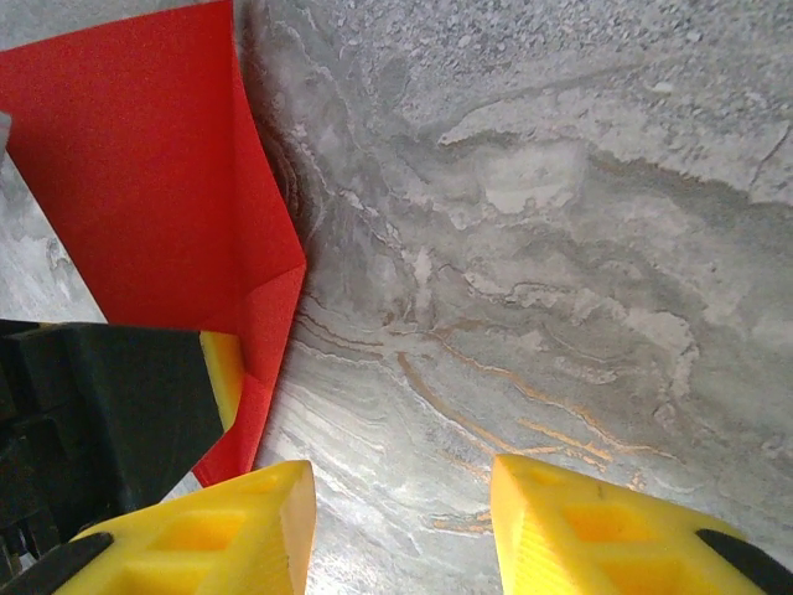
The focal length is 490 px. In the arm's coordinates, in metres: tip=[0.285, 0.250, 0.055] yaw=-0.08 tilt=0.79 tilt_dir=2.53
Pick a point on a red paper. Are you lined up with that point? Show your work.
Red paper: at (150, 163)
Going straight down, the gripper lands at: (503, 427)
Gap right in the picture: about -0.123 m
Gap up in the picture: about 0.080 m
Picture right, in the arm's axes = (cos(yaw), sin(yaw)) = (cos(-0.08), sin(-0.08)) = (0.997, -0.080)
Picture up, in the arm's axes = (-sin(yaw), cos(yaw)) = (0.080, 0.997)
Move = gap right * picture right + gap up * picture up = -0.123 * (0.997, -0.080) + 0.080 * (0.080, 0.997) = (-0.116, 0.090) m
Goal = tip + move = (0.285, 0.250) + (-0.116, 0.090) = (0.169, 0.340) m
Distance to move = sqrt((-0.116)^2 + 0.090^2) = 0.147 m
Lined up (within 0.02 m)? 0.147 >= 0.02, so no
